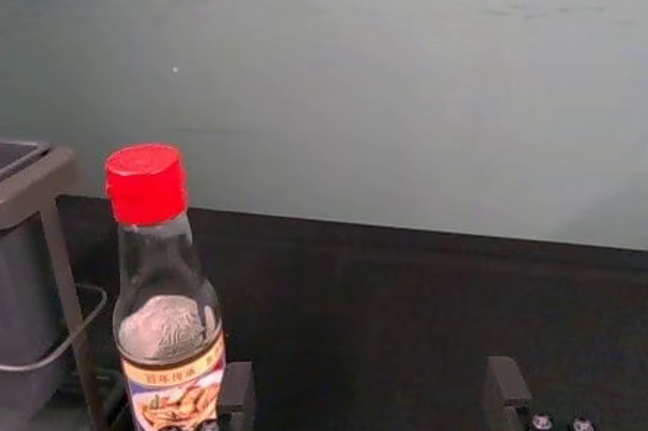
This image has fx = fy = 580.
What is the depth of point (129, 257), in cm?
24.5
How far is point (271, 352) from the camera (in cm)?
39.0
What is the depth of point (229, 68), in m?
0.813
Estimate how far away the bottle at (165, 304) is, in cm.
25.7
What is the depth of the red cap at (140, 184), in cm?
22.0
